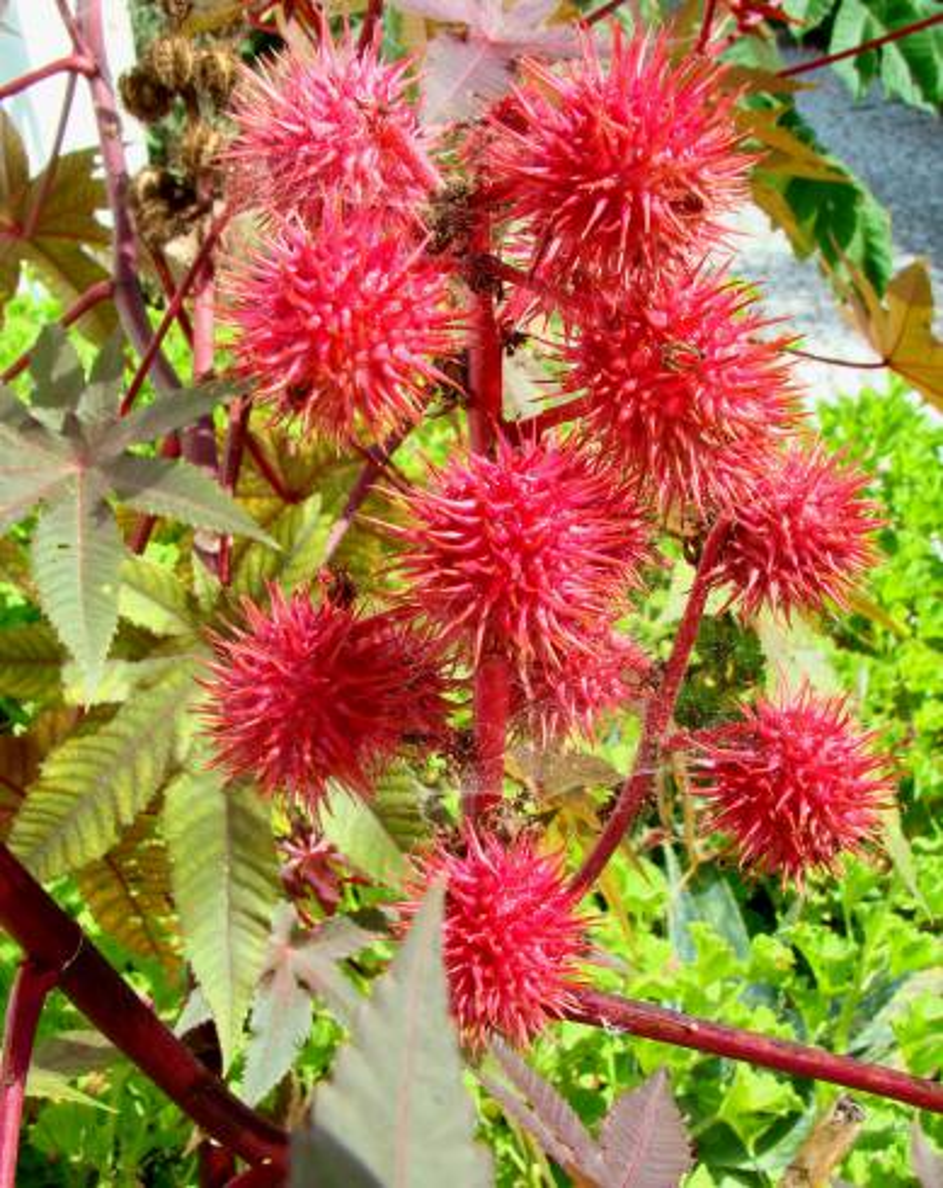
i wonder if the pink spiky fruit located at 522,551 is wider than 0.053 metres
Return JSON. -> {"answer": false}
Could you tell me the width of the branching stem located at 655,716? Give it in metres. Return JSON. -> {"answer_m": 0.004}
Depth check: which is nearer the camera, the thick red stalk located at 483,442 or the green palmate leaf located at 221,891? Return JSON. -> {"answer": "thick red stalk"}
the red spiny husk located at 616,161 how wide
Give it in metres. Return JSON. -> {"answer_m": 0.033}
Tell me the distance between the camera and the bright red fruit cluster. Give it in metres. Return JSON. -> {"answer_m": 0.292}
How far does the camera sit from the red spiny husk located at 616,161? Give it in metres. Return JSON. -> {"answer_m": 0.284}
